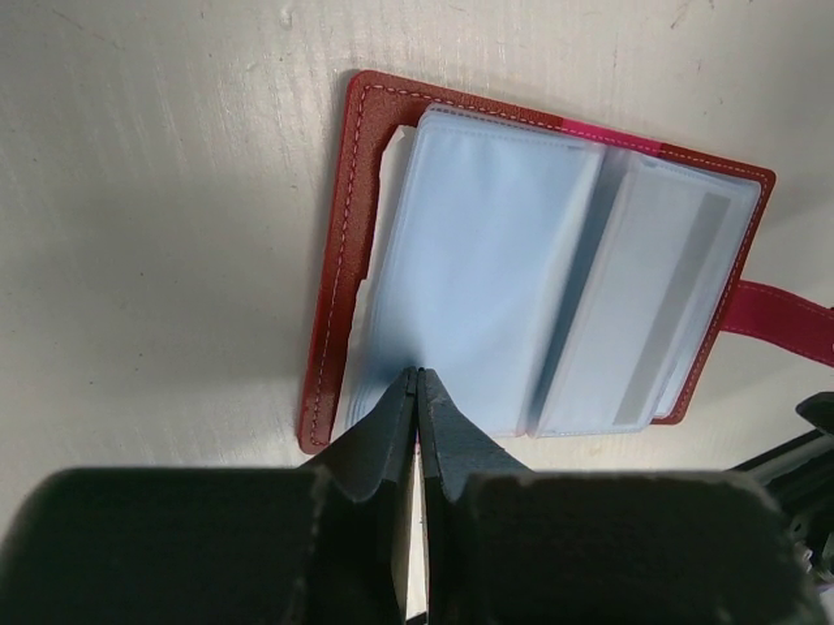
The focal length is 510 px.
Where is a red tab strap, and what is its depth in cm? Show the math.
Location: (774, 315)
Edge pixels: (777, 344), (794, 294)
Apparent span = sqrt((794 - 777)**2 + (344 - 294)**2) = 53 px
True span ~ 2.0 cm
Distance from the camera = focal length * true span / apparent span = 510 * 2.0 / 53 = 19.2 cm
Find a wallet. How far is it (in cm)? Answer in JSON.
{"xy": [545, 259], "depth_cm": 14.9}
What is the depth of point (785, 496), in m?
0.300
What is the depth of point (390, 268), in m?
0.133
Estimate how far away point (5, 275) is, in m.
0.102
